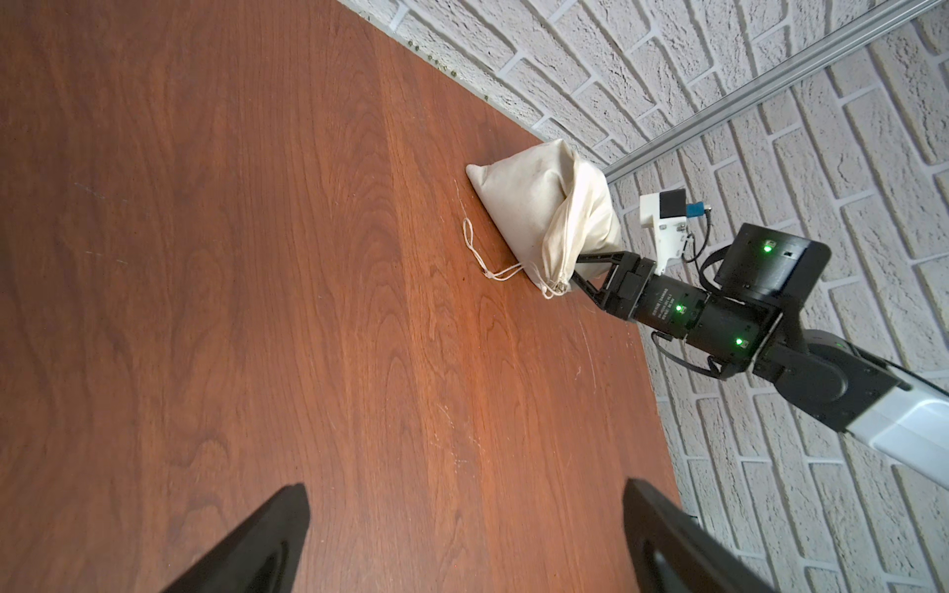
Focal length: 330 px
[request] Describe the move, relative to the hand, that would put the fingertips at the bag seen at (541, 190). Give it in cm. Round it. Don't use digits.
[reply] Right: nine centimetres, up: two centimetres, forward: thirty-four centimetres
